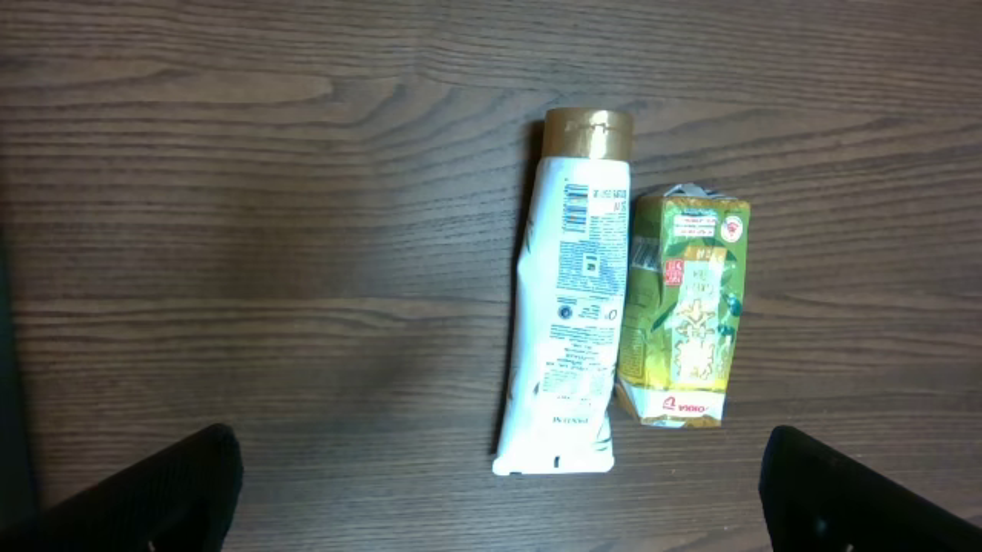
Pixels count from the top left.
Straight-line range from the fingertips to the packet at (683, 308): 0.194 metres.
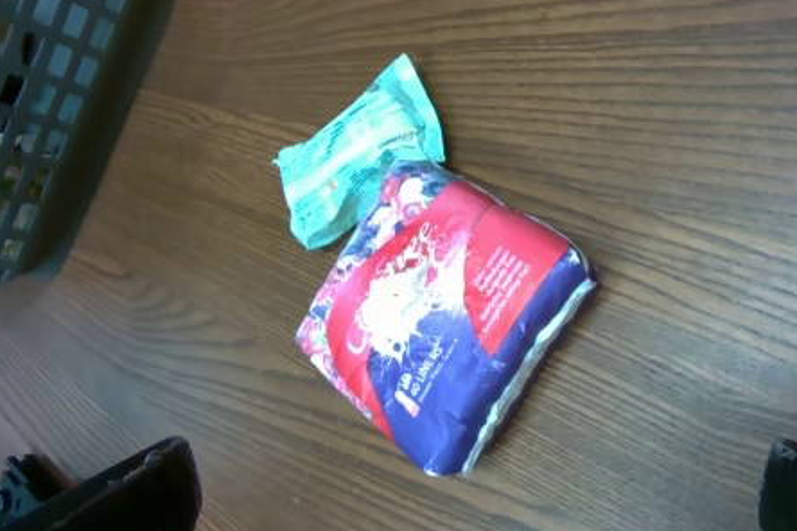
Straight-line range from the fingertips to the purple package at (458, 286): 0.191 metres.
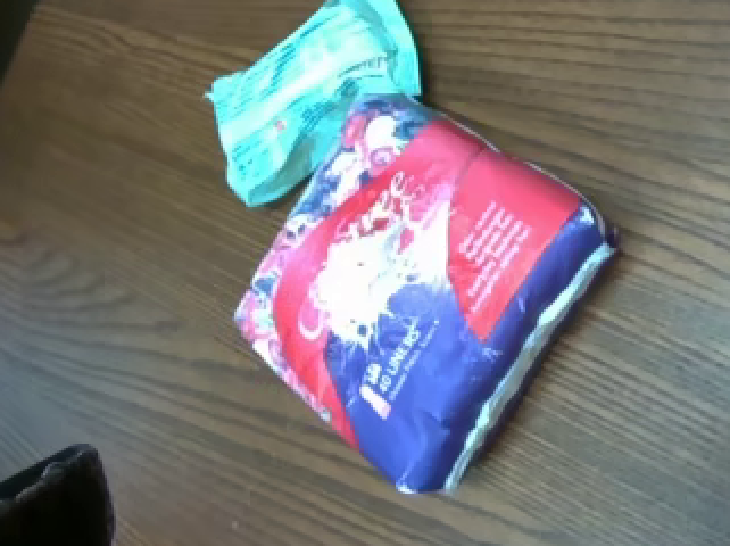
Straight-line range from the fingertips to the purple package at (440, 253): 0.191 metres.
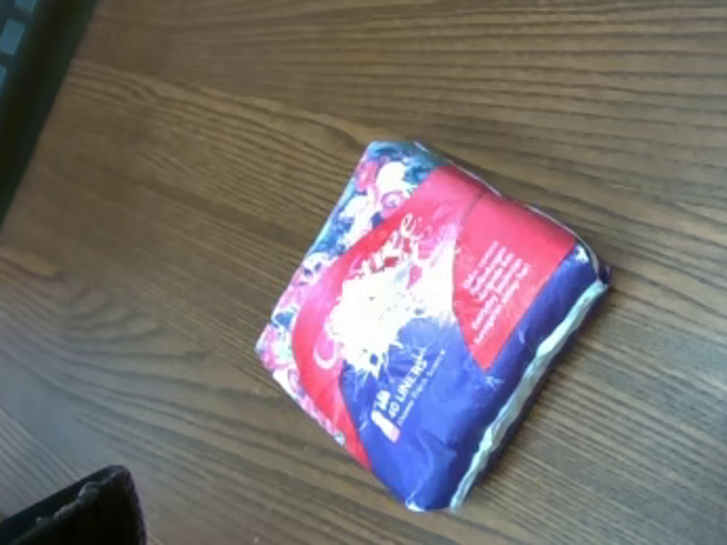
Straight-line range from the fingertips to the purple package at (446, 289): 0.191 metres.
